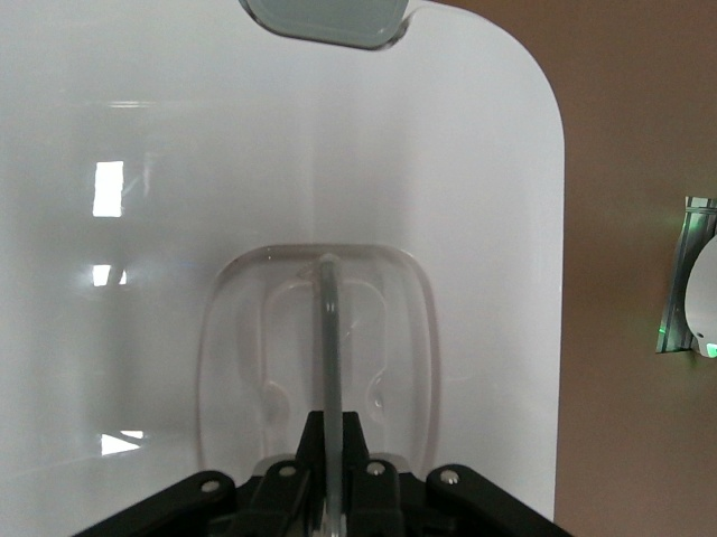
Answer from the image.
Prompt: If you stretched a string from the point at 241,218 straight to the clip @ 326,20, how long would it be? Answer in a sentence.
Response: A string stretched from the point at 241,218 to the clip @ 326,20 would measure 8.6 cm.

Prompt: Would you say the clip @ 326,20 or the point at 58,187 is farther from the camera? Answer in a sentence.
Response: Of the clip @ 326,20 and the point at 58,187, the more distant from the viewpoint is the clip @ 326,20.

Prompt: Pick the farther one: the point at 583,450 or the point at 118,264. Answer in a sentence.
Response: Out of the point at 583,450 and the point at 118,264, the one further from the camera is the point at 583,450.

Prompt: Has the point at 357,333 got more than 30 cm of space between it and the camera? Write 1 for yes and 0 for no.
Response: 0

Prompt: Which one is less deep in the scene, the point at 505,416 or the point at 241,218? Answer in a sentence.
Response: Of the two, the point at 505,416 and the point at 241,218, the one nearest the camera is the point at 241,218.

